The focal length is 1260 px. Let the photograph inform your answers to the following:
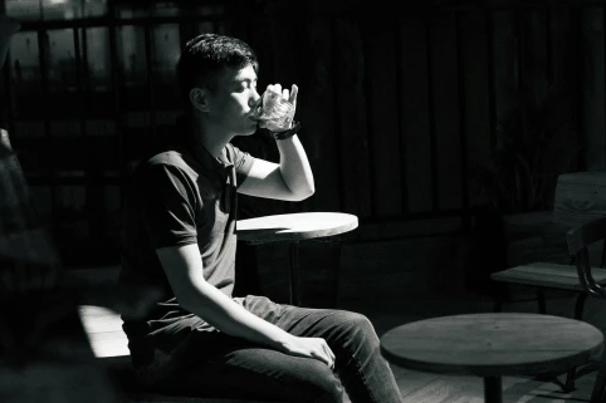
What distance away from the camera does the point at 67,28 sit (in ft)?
20.8

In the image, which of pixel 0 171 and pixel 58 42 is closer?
pixel 0 171

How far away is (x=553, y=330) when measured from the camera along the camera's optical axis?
9.48 ft

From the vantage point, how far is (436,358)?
271 cm

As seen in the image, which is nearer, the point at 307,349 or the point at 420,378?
the point at 307,349

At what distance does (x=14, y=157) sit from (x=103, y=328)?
2.88m

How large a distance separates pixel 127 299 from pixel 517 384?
431 centimetres

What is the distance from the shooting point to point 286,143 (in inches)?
141

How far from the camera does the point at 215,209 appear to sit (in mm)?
3189

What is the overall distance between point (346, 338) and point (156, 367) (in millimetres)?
498

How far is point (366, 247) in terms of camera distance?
6515 millimetres

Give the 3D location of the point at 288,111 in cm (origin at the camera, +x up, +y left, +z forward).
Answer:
(25, 4, 350)

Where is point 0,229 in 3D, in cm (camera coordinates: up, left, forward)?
(-1, 14, 58)

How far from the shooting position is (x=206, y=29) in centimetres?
712

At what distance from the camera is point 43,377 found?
0.53 meters

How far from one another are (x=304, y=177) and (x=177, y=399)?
0.86 m

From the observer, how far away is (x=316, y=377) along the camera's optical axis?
2.97 meters

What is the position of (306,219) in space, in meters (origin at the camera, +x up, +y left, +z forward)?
(-0.06, -0.01, 4.18)

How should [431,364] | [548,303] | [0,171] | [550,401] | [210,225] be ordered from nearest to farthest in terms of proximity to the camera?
1. [0,171]
2. [431,364]
3. [210,225]
4. [550,401]
5. [548,303]

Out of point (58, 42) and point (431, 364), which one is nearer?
point (431, 364)

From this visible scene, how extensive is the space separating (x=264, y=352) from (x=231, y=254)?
1.17ft

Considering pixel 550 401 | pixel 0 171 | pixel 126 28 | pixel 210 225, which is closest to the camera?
pixel 0 171

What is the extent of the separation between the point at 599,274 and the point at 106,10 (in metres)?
4.61
